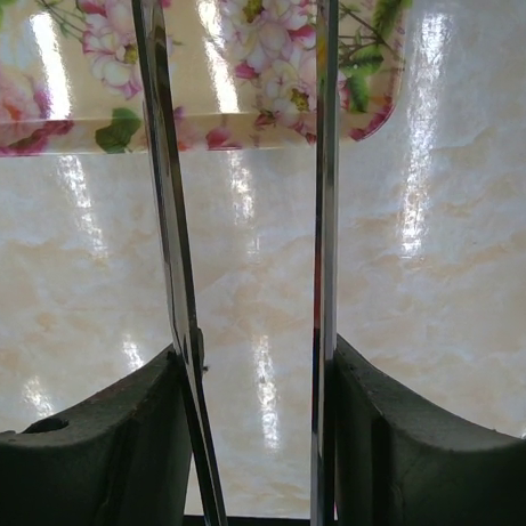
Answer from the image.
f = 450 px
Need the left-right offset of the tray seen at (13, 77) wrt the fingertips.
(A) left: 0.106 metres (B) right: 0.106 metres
A
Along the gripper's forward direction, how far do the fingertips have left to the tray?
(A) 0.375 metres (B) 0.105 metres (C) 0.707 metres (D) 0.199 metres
B
